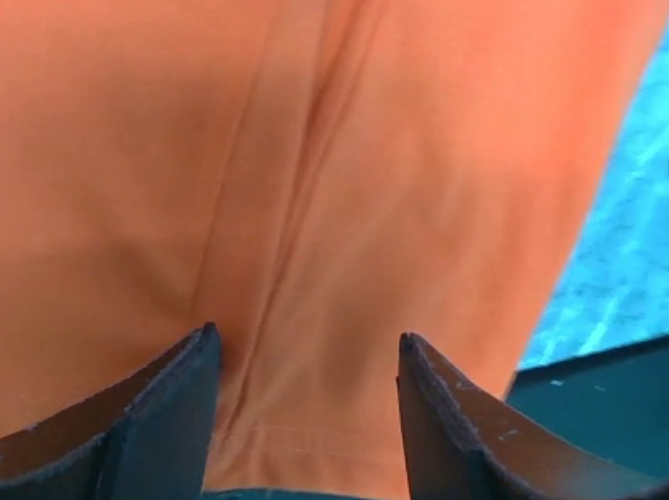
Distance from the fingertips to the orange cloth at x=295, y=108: 5.6 centimetres.
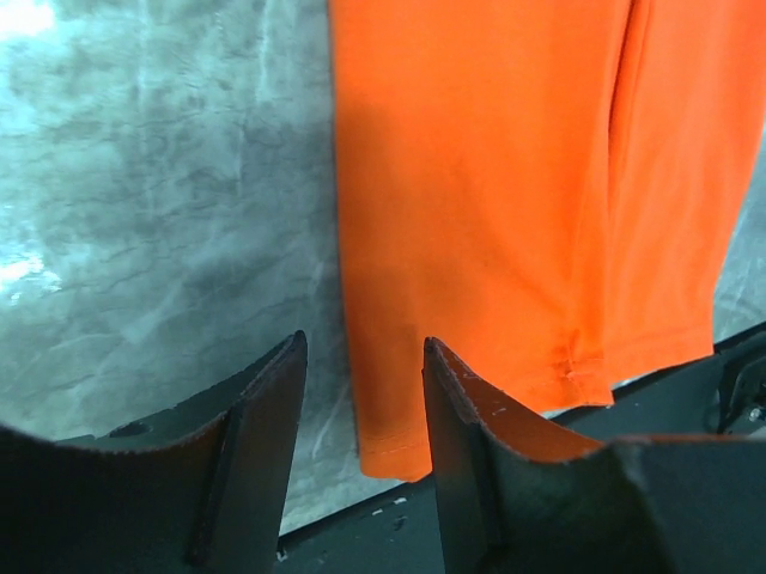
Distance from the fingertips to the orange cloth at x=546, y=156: 9.8 centimetres.
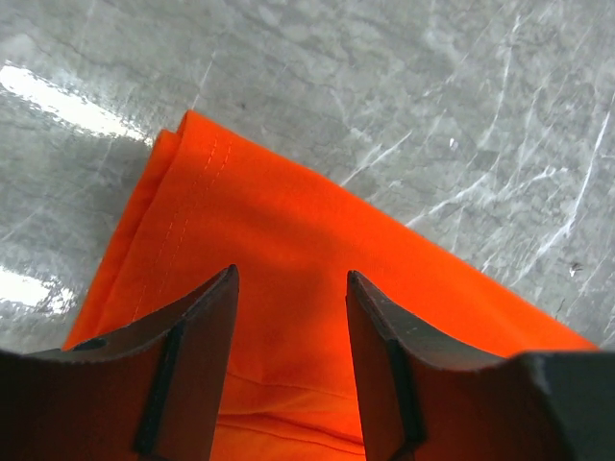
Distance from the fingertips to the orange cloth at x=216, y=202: 4.2 centimetres.
